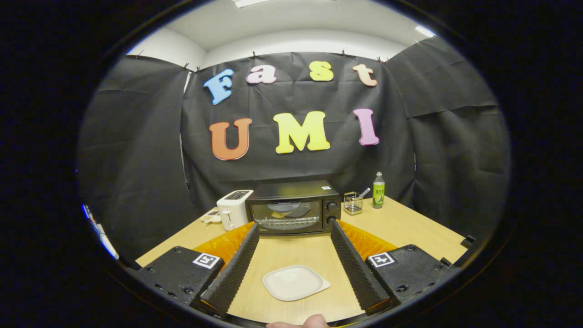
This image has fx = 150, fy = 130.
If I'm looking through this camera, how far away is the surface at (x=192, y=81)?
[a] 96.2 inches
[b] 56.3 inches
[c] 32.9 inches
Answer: [c]
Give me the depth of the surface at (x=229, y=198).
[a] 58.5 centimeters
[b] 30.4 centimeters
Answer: [a]
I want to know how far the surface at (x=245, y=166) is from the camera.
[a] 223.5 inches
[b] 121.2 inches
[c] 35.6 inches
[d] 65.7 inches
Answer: [c]
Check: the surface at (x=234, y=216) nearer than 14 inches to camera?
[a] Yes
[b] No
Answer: [b]
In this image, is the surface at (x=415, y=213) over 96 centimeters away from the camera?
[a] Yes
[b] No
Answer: [b]
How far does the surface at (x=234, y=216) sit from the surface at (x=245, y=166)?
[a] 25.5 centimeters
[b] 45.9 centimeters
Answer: [b]
